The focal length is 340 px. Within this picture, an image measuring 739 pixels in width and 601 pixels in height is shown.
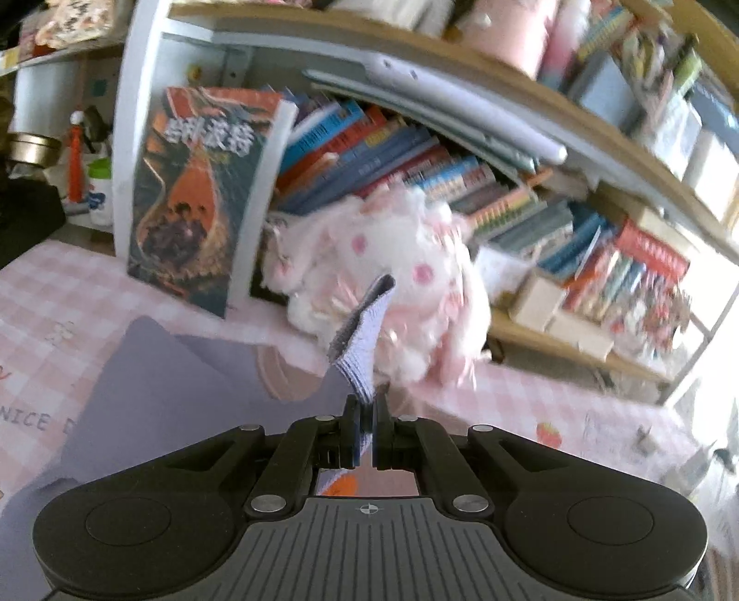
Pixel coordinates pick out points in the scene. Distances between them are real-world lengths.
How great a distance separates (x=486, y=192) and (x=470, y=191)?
21mm

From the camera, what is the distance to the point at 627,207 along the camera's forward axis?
1.336ft

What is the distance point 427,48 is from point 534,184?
23.5 centimetres

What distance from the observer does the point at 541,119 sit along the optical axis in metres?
0.361

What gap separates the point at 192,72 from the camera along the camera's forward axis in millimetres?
370

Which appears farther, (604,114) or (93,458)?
(604,114)

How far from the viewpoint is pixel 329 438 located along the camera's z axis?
0.097 metres

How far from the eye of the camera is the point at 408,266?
0.295 meters

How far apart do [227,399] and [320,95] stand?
34.9 centimetres

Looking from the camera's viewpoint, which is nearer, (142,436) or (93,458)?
(93,458)

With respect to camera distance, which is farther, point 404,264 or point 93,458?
point 404,264

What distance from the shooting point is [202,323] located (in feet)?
1.093

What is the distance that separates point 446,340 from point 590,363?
0.286 meters

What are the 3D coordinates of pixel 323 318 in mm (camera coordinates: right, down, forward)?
(-46, 0, 337)

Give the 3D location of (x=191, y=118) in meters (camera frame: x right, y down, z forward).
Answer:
(-0.188, -0.211, 0.283)

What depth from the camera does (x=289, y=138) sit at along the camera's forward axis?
0.370 metres

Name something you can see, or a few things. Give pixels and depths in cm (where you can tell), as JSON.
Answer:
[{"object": "lilac sleeve", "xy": [364, 333]}, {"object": "large book", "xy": [199, 194], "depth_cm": 30.4}]

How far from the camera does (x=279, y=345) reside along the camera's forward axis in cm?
34.4
